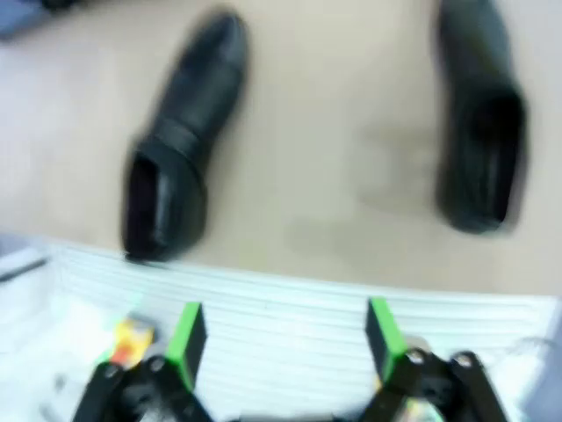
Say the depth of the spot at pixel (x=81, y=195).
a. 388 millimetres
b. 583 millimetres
a
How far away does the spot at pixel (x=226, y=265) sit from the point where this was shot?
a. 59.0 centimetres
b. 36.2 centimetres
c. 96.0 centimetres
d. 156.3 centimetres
b
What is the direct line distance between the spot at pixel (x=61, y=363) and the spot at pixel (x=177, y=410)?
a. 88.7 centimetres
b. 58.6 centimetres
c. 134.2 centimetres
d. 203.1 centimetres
b
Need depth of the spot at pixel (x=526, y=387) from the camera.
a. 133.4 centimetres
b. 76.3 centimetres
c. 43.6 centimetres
c
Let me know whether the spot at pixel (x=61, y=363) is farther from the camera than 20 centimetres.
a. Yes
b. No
a
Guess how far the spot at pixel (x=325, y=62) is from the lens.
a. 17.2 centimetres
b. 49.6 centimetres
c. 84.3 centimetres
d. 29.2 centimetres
d
